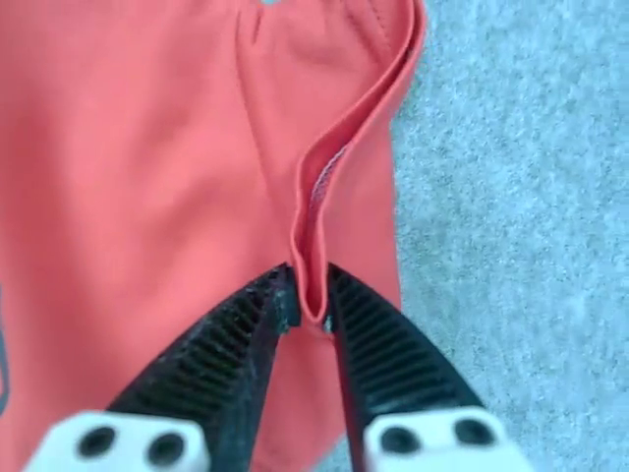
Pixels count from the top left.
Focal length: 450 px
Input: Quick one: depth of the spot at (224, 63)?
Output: around 139 millimetres
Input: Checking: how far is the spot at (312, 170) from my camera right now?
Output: around 144 millimetres
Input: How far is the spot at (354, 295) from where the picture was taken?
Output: around 117 millimetres
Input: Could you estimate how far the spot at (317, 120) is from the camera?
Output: around 144 millimetres
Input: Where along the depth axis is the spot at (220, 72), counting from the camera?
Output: around 139 millimetres
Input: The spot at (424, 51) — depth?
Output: around 148 millimetres
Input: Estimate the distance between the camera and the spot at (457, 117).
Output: around 158 millimetres
